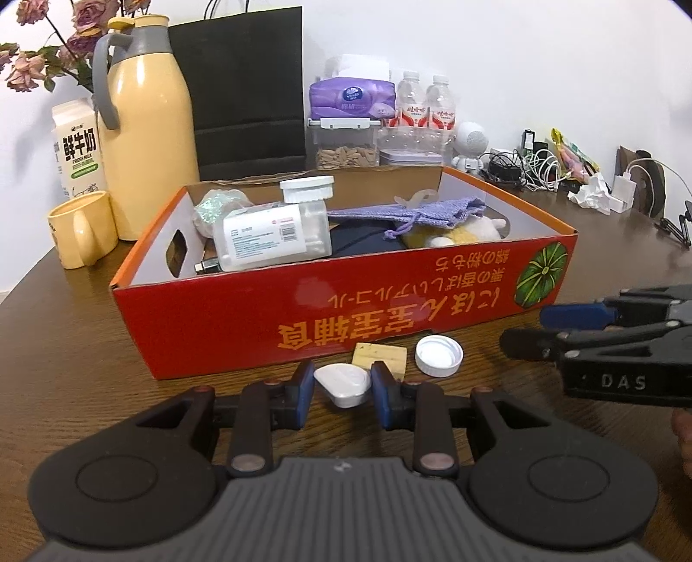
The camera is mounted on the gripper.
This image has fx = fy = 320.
Q1. Compute the depth of the yellow mug @ (82, 234) in camera coordinates.
A1. The yellow mug @ (82, 234) sits about 26.7 cm away.

Q2. How far is the white bottle cap @ (439, 356) located from the purple pouch @ (406, 214)?
A2. About 11.0 cm.

Q3. Say the depth of the black paper bag @ (246, 87).
A3. Estimated at 41.9 cm.

Q4. How far into the scene is the yellow thermos @ (142, 130), counting from the camera?
A4. The camera is 29.8 cm from the yellow thermos @ (142, 130).

Q5. I need to know: is the white bottle cap @ (439, 356) nearer the camera than the plush toy @ (458, 234) is?
A5. Yes.

Q6. The spot at pixel (100, 458) or the red cardboard box @ (389, 320): which one is farther away from the camera?
A6. The red cardboard box @ (389, 320) is farther.

Q7. If I drew a straight line from the spot at pixel (162, 250) to the yellow mug @ (82, 234), how long would it be?
A7. It's about 16.5 cm.

Q8. Can you tell me whether the spot at pixel (389, 200) or the white pill bottle @ (277, 236) is closer to the camera?
A8. Should be the white pill bottle @ (277, 236).

